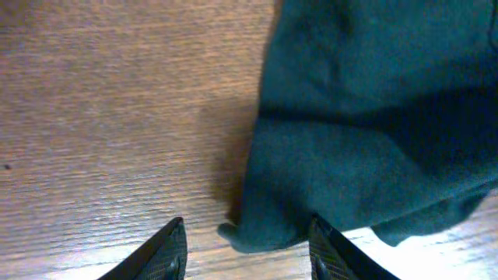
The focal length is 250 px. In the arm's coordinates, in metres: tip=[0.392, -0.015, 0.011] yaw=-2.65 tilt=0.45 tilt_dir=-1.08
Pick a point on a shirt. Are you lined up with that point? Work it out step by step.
Shirt: at (366, 116)
Where the gripper would land: (248, 220)
Gap right in the image: about 0.050 m
Gap up in the image: about 0.045 m
Image right, in the arm's axes = (cos(yaw), sin(yaw)) = (cos(-2.65), sin(-2.65)) = (-0.882, -0.472)
Image up, in the arm's axes = (-sin(yaw), cos(yaw)) = (0.472, -0.882)
Move = gap right * image right + gap up * image up = 0.050 * (-0.882, -0.472) + 0.045 * (0.472, -0.882) = (-0.023, -0.063) m
Target = tip + move = (0.392, -0.015) + (-0.023, -0.063) = (0.369, -0.078) m
Distance to move = sqrt((-0.023)^2 + (-0.063)^2) = 0.067 m
Lined up (within 0.02 m)? 0.067 >= 0.02, so no
